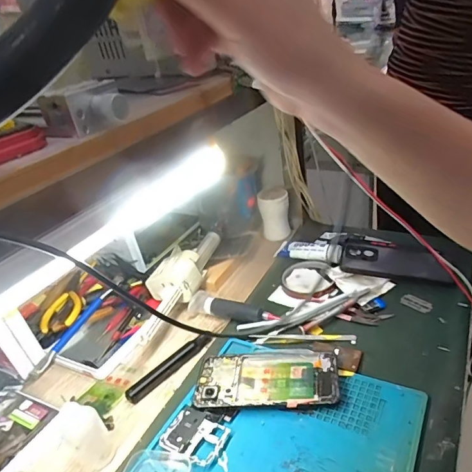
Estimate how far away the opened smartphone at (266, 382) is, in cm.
46.5
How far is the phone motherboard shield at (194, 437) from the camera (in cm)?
41.9
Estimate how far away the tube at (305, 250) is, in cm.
66.7
